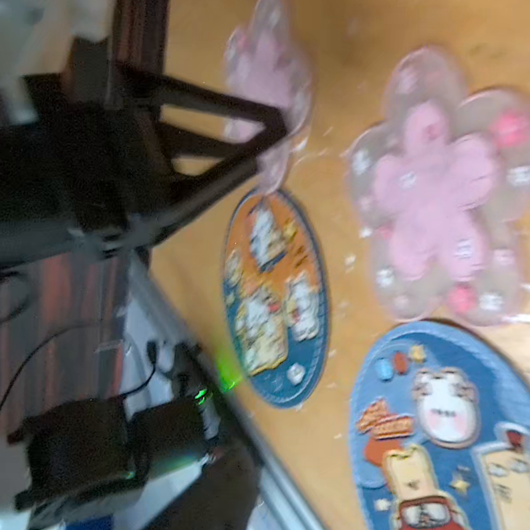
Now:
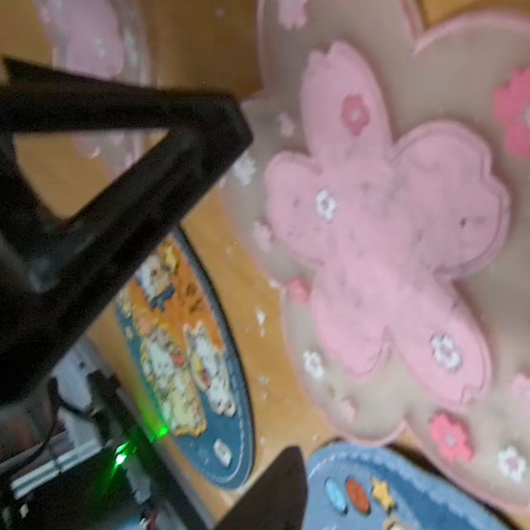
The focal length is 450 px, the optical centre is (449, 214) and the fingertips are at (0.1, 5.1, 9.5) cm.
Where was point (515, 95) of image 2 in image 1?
[504, 122]
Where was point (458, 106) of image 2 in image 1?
[480, 127]
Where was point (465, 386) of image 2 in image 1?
[472, 265]
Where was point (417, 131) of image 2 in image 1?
[461, 138]
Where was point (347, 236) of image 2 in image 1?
[418, 195]
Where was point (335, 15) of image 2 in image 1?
[428, 88]
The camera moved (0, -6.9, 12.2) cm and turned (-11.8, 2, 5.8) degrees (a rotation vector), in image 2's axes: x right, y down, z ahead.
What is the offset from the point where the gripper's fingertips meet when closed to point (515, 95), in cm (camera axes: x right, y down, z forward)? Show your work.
Same point in image 1: (504, 122)
Lens distortion: small, but non-square pixels can throw off triangulation
Depth by eye ≈ 9.3 cm
Right of the camera ≈ 1.4 cm
Down from the camera ≈ -2.3 cm
From the fingertips = (right, down, depth) - fingertips = (1.4, -2.3, 9.3) - (0.1, 5.1, 9.5) = (1.3, -7.4, -0.2) cm
Would closing now pinch that exact spot? no
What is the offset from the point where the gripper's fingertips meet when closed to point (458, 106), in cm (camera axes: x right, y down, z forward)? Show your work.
Same point in image 1: (480, 127)
Lens distortion: small
Without the rotation = (480, 127) rotated by (11.8, -2, -5.8) degrees = (451, 24)
Shift in y = 24 - 106 = -82 px
Pixels from centre = 24 - 214 = -190 px
Depth = (focal length × move down - pixels from centre × move ahead) / shift = (450 × (-6.9) - (-190) × 12.2) / (-82) = (-3105 - (-2318)) / (-82) = -787 / (-82) = 9.6 cm
Right of the camera ≈ 0.2 cm
Down from the camera ≈ -2.1 cm
From the fingertips = (right, down, depth) - fingertips = (0.2, -2.1, 9.6) - (0.1, 5.1, 9.5) = (0.1, -7.2, 0.1) cm
Would closing now pinch that exact spot? no
